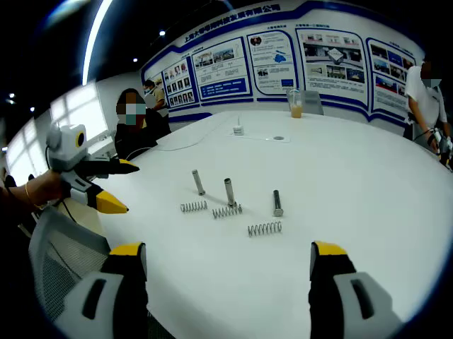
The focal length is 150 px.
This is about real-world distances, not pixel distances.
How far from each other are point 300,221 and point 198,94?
3.167 metres

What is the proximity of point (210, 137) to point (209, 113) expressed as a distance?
2.529 meters

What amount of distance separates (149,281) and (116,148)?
0.627 metres

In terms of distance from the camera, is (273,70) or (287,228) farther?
(273,70)

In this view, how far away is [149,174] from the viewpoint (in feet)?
1.463

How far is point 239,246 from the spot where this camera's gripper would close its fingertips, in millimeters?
88

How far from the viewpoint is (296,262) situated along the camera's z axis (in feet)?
0.522

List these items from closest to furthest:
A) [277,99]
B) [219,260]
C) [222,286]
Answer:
1. [222,286]
2. [219,260]
3. [277,99]

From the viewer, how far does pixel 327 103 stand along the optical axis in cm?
155.7

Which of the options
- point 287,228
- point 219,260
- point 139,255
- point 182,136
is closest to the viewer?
point 139,255

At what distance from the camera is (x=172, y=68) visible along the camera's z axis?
2.641 metres

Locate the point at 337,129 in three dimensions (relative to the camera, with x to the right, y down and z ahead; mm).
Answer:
(530, -221, 563)

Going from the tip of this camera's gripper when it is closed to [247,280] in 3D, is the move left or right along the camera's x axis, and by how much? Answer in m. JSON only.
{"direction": "right", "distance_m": 0.019}

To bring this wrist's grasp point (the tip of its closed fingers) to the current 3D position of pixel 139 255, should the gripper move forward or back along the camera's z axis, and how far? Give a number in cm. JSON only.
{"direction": "back", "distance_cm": 4.7}

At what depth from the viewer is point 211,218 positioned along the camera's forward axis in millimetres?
258

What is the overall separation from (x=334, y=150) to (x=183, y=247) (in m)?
0.500

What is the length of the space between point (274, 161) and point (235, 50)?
2.409m

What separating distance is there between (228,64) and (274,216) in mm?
2622

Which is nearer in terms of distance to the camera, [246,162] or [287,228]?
[287,228]

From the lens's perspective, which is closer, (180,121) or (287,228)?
(287,228)

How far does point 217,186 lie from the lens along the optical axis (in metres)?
0.334

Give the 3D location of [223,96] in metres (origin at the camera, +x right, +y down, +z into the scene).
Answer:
(-0.105, -1.430, 2.478)

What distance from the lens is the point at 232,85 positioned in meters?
2.230

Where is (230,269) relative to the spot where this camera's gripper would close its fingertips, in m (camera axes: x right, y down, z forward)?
(-0.002, 0.065, 0.045)

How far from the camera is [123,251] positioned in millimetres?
77

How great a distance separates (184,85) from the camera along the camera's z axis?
9.106ft

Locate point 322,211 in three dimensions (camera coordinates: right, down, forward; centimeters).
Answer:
(16.5, 6.6, 21.8)
